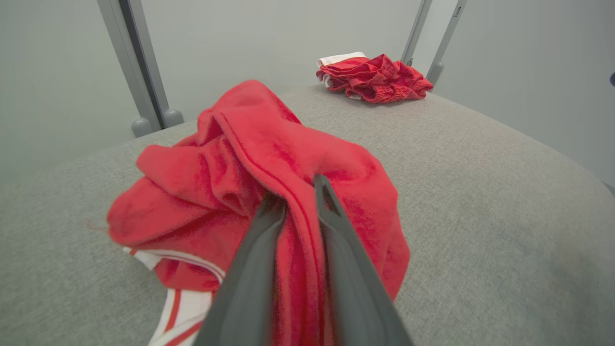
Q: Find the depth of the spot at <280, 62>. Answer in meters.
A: 0.660 m
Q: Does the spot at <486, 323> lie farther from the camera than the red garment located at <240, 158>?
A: yep
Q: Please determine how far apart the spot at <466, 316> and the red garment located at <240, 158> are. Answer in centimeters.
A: 17.8 cm
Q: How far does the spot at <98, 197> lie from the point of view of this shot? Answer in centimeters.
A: 19.1 cm
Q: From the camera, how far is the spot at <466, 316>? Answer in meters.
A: 0.152 m
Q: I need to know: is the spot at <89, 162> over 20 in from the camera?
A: nope
